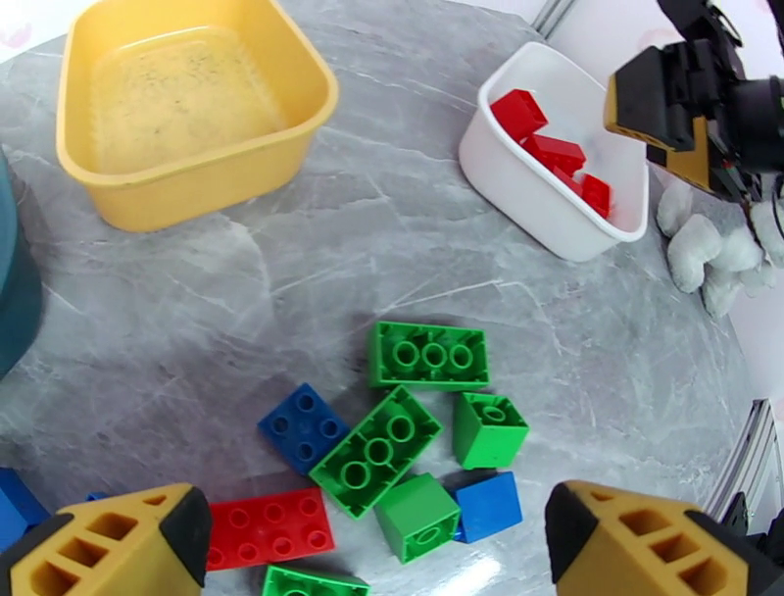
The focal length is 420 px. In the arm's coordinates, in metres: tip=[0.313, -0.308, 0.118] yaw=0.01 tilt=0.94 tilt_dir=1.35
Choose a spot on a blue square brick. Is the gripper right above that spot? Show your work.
Blue square brick: at (303, 426)
Spot straight below the gripper: (323, 495)
Error right in the picture ≈ -0.010 m
Error up in the picture ≈ 0.031 m
Picture right, in the arm's axes = (cos(yaw), sin(yaw)) = (cos(0.01), sin(0.01)) = (1.000, 0.010)
Picture up, in the arm's axes = (-sin(yaw), cos(yaw)) = (-0.010, 1.000)
Move = error right × picture right + error up × picture up = -0.010 × (1.000, 0.010) + 0.031 × (-0.010, 1.000) = (-0.010, 0.031) m
Target = tip + move = (0.313, -0.308) + (-0.010, 0.031) = (0.303, -0.277) m
Length of the move = √((-0.010)² + 0.031²) = 0.033 m
Lined up (within 0.02 m)? 0.033 ≥ 0.02, so no
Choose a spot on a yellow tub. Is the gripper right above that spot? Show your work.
Yellow tub: at (194, 104)
Spot straight below the gripper: (323, 495)
Error right in the picture ≈ -0.113 m
Error up in the picture ≈ 0.245 m
Picture right, in the arm's axes = (cos(yaw), sin(yaw)) = (cos(0.01), sin(0.01)) = (1.000, 0.010)
Picture up, in the arm's axes = (-sin(yaw), cos(yaw)) = (-0.010, 1.000)
Move = error right × picture right + error up × picture up = -0.113 × (1.000, 0.010) + 0.245 × (-0.010, 1.000) = (-0.115, 0.244) m
Target = tip + move = (0.313, -0.308) + (-0.115, 0.244) = (0.198, -0.064) m
Length of the move = √((-0.115)² + 0.244²) = 0.270 m
Lined up (within 0.02 m)? 0.270 ≥ 0.02, so no
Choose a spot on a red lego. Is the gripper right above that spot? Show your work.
Red lego: at (284, 526)
Spot straight below the gripper: (323, 495)
Error right in the picture ≈ -0.017 m
Error up in the picture ≈ -0.016 m
Picture right, in the arm's axes = (cos(yaw), sin(yaw)) = (cos(0.01), sin(0.01)) = (1.000, 0.010)
Picture up, in the arm's axes = (-sin(yaw), cos(yaw)) = (-0.010, 1.000)
Move = error right × picture right + error up × picture up = -0.017 × (1.000, 0.010) + (-0.016) × (-0.010, 1.000) = (-0.017, -0.016) m
Target = tip + move = (0.313, -0.308) + (-0.017, -0.016) = (0.296, -0.324) m
Length of the move = √((-0.017)² + (-0.016)²) = 0.023 m
Lined up (within 0.02 m)? 0.023 ≥ 0.02, so no
